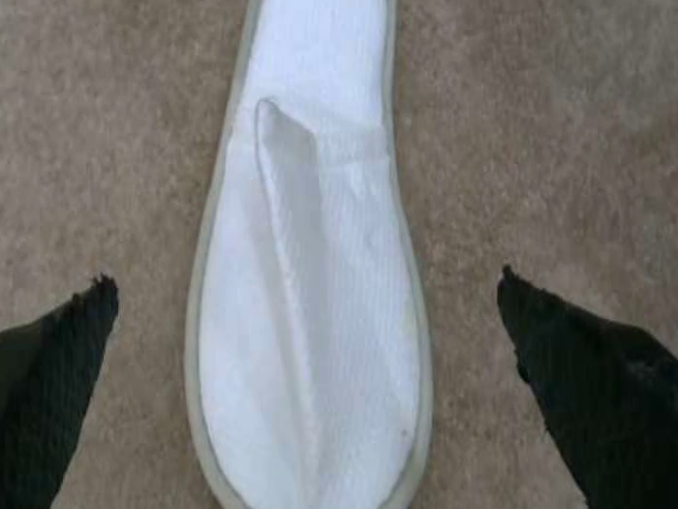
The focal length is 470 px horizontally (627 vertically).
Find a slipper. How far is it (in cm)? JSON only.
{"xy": [309, 389], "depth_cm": 18.8}
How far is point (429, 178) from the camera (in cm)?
26.3
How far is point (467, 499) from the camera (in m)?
0.210
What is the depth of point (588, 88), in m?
0.287
